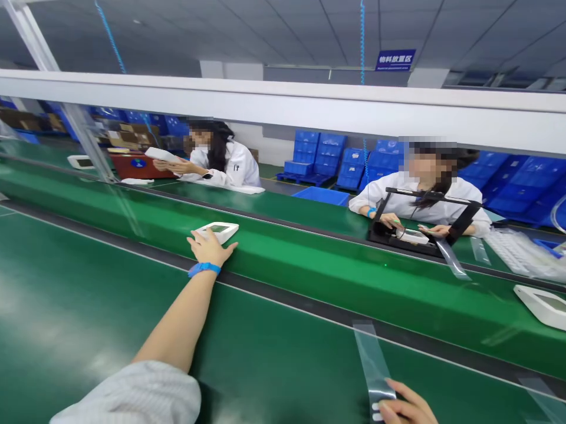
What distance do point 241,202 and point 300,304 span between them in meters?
0.97

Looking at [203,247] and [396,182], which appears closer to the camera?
[203,247]

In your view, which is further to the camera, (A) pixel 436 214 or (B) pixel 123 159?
(B) pixel 123 159

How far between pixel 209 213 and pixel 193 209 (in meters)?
0.09

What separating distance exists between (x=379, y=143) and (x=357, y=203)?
8.715ft

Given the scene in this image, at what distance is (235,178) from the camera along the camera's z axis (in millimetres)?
1143

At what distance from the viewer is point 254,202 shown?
123.4 centimetres

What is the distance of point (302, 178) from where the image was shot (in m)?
3.85

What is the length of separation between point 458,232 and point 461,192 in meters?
0.28

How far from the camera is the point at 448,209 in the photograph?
2.459 feet

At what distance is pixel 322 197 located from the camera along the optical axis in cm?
178.9

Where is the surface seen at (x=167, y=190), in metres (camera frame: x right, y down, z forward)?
(-0.682, -0.173, 1.243)

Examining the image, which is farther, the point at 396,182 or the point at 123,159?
the point at 123,159

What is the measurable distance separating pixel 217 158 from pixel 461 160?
1158 mm

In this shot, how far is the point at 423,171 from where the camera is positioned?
2.591ft

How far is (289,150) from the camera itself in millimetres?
4399

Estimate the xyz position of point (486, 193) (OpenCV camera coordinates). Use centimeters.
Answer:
(382.6, -48.1, 285.5)

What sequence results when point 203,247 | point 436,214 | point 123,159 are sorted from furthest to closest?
point 123,159 > point 436,214 > point 203,247

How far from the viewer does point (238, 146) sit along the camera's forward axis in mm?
1131

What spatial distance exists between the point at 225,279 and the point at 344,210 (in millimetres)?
738

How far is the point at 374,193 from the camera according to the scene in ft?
2.80

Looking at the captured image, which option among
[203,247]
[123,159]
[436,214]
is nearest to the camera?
[203,247]

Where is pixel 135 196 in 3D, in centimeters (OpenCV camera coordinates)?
(-86.2, -11.7, 125.7)
